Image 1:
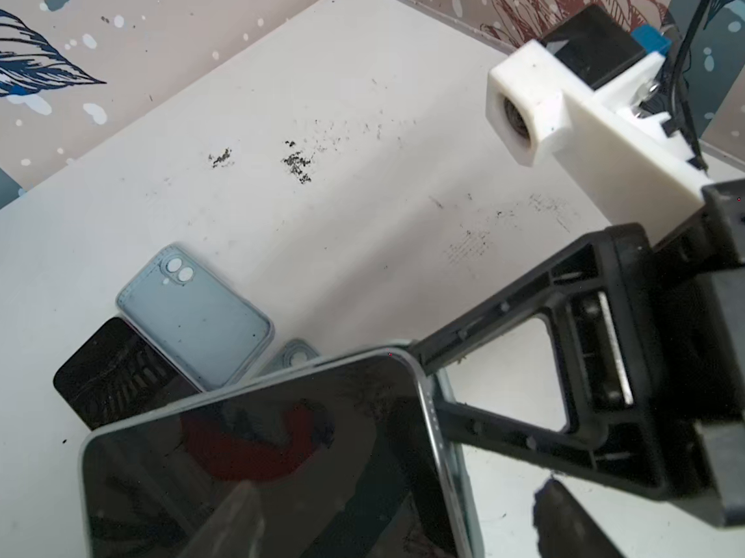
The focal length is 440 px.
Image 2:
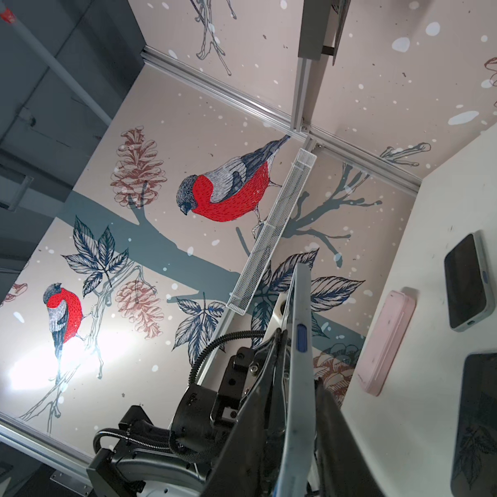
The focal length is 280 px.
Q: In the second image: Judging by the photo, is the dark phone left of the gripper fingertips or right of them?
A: Right.
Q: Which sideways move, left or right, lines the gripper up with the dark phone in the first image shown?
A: Left.
